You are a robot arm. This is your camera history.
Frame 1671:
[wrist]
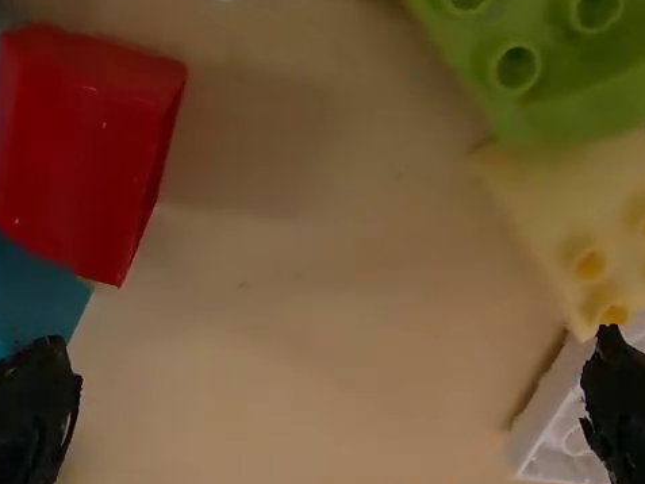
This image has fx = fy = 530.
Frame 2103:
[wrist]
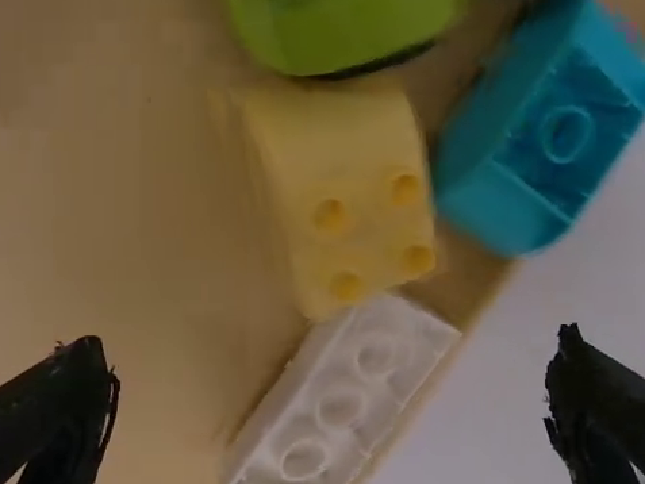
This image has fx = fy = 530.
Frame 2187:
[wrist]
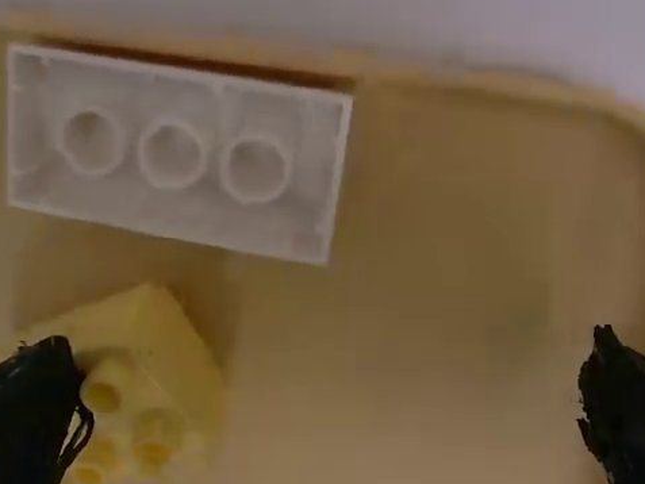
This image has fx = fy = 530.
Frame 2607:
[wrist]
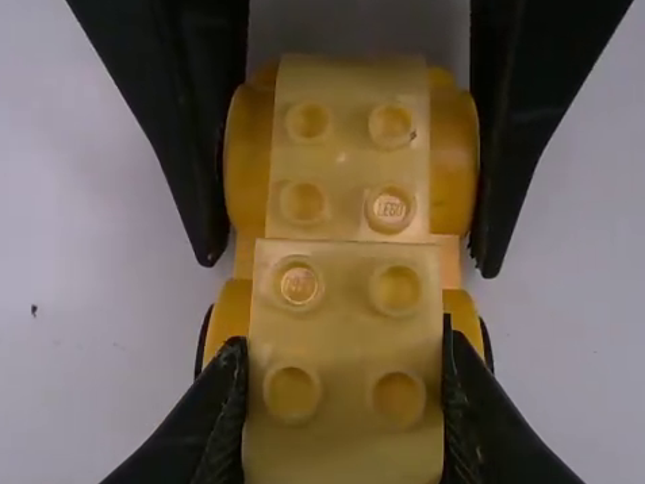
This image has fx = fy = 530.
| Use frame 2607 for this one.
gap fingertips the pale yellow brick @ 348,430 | 0.031 m |
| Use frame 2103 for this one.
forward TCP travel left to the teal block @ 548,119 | 0.039 m |
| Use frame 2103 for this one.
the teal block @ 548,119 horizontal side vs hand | right |
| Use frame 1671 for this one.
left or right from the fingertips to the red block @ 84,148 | left |
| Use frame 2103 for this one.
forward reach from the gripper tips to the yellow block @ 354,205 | 0.022 m |
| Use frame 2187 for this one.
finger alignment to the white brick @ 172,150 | left by 0.028 m / up by 0.034 m |
